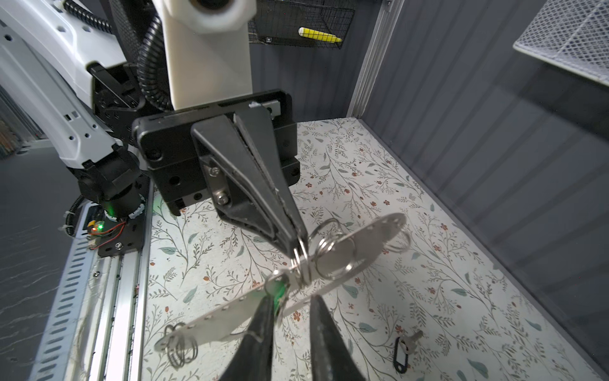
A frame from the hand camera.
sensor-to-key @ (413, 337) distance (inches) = 15
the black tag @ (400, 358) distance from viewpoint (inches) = 14
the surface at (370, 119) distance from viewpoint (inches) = 34
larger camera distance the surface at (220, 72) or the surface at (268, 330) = surface at (220, 72)
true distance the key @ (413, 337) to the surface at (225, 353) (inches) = 12
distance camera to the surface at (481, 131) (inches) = 20
